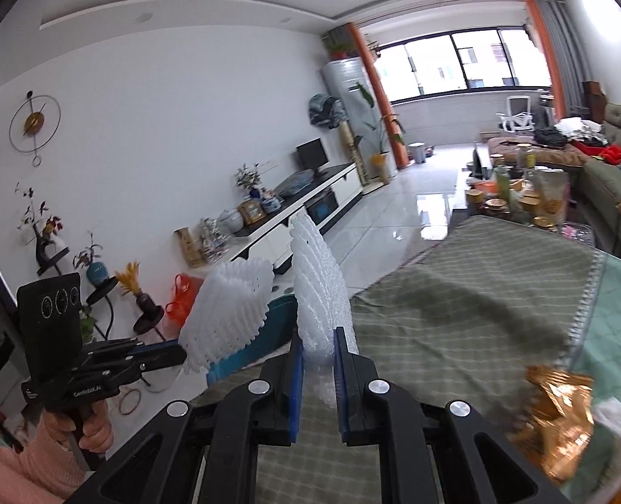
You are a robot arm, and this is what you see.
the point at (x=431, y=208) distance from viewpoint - 215 cm
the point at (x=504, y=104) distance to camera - 293 cm
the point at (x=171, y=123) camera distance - 160 cm
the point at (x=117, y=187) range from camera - 133 cm
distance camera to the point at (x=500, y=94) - 291 cm
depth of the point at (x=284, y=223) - 202 cm
